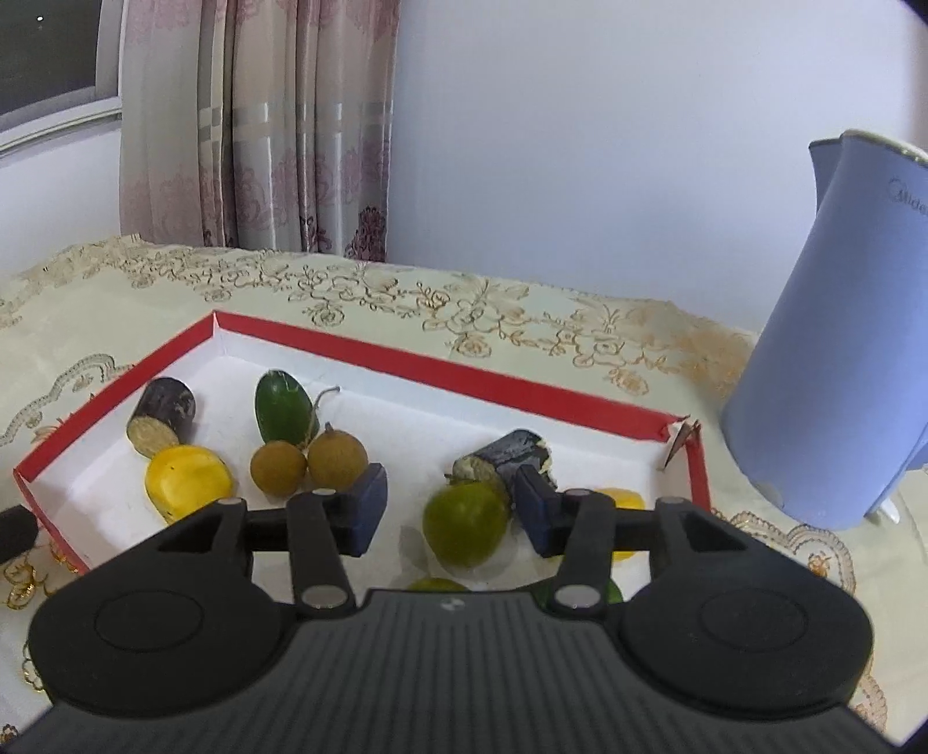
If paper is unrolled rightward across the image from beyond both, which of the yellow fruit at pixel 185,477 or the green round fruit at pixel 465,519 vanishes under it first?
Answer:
The yellow fruit.
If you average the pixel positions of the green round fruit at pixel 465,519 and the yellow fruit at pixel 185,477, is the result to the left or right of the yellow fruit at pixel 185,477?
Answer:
Right.
